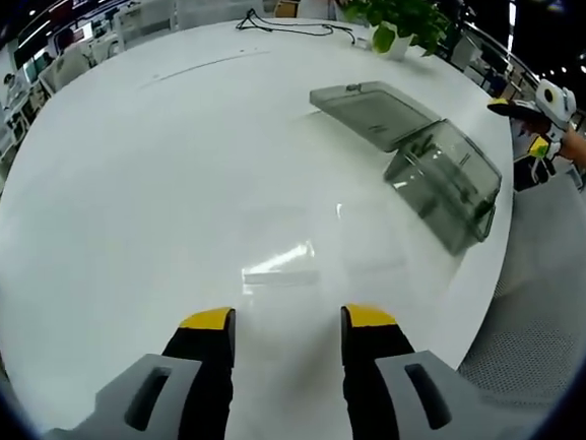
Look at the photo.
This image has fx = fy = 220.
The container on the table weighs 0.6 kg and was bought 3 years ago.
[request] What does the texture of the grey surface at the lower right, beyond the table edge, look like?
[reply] It looks like a mesh with many small dots or holes.
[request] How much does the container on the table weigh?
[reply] 0.6 kg
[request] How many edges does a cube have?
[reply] 12 edges
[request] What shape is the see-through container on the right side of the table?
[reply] A rectangular box
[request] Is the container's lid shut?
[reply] No, it is open
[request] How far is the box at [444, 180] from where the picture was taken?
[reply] 21.4 cm
